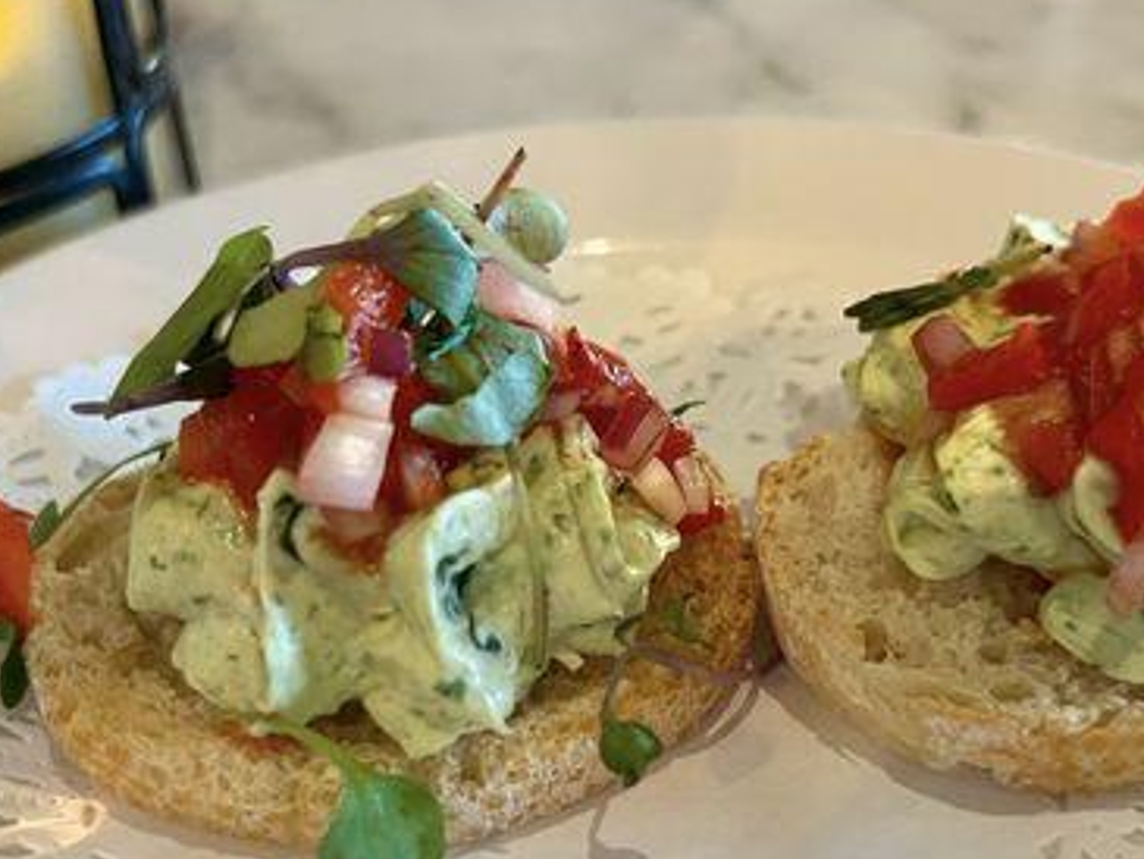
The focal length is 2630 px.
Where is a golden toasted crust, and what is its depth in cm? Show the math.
Location: (299, 788)
Edges: (36, 694), (719, 700)
Size in the image = √((719 - 36)² + (700 - 694)²) = 683 px
Real size ≈ 7.6 cm
Depth = focal length × real size / size in the image = 2630 × 7.6 / 683 = 29.3 cm
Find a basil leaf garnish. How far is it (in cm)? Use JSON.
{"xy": [374, 844], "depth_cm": 27.5}
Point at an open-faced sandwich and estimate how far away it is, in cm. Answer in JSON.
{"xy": [377, 556], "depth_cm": 27.9}
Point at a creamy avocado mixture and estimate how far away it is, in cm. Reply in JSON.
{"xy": [1076, 534], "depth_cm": 28.6}
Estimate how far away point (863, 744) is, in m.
0.30
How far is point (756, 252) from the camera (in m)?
0.36
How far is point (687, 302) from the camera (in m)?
0.35
